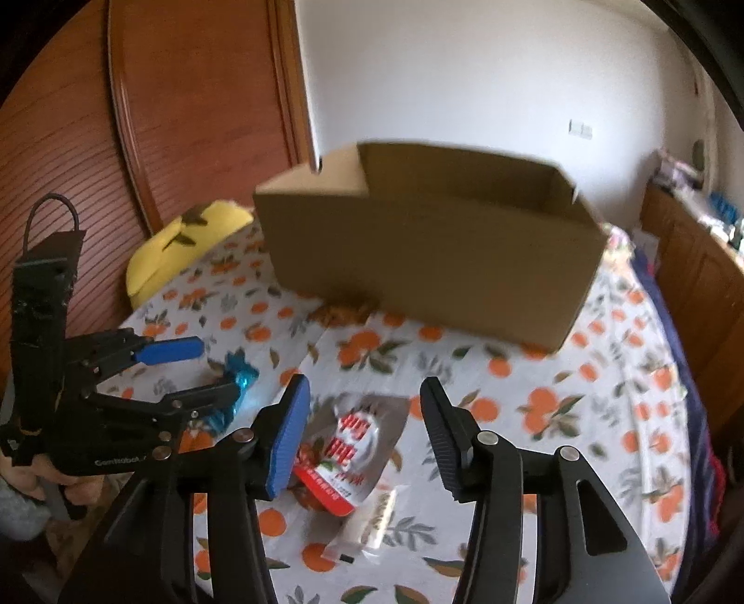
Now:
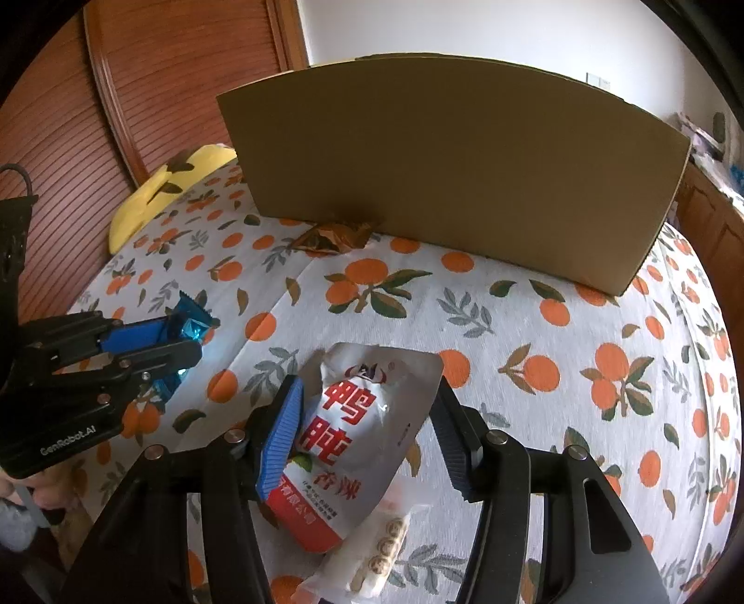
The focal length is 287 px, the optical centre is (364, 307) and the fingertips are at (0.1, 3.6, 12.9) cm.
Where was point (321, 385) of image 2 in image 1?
[336, 418]
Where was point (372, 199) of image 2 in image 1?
[370, 287]
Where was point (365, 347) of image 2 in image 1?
[364, 394]
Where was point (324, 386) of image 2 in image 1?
[338, 418]
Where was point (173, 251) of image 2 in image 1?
[205, 309]
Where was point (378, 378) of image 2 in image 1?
[371, 412]
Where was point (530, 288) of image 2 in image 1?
[483, 350]
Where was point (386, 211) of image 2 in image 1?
[381, 295]
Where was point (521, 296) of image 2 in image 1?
[475, 356]
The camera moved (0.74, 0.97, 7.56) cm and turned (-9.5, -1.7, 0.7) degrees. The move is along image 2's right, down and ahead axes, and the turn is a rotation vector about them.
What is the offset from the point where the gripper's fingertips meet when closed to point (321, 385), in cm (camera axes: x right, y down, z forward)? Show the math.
Match in image 1: (336, 418)
Lens distortion: small
With the camera's turn undone = (336, 418) rotated by (9.5, 1.7, -0.7) degrees = (347, 366)
Shift in x = 347 - 321 = 26 px
Pixels from centre = 347 - 364 = -17 px
Depth = (focal length × move right - pixels from centre × move ahead) / shift = (287 × 0.74 - (-17) × 7.56) / 26 = (212.38 - (-128.52)) / 26 = 340.9 / 26 = 13.1 cm
Right of the camera = (x - centre x) × depth / focal length = (321 - 364) × 13.1 / 287 = -2.0 cm
Down from the camera = (y - centre y) × depth / focal length = (385 - 307) × 13.1 / 287 = 3.6 cm
Offset = (right, down, depth) - fingertips = (-2.0, 3.6, 13.1) - (0.1, 3.6, 12.9) = (-2.1, 0.0, 0.2) cm
Is that point where the fingertips would close? maybe
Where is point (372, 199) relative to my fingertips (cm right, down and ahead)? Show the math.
Match in image 1: (370, 287)
Lens distortion: too large to triangulate
Estimated depth ≈ 17.8 cm
Right of the camera ≈ 0.5 cm
Down from the camera ≈ -7.1 cm
Offset = (right, down, depth) - fingertips = (0.5, -7.1, 17.8) - (0.1, 3.6, 12.9) = (0.4, -10.7, 4.9) cm
Is that point where the fingertips would close? no
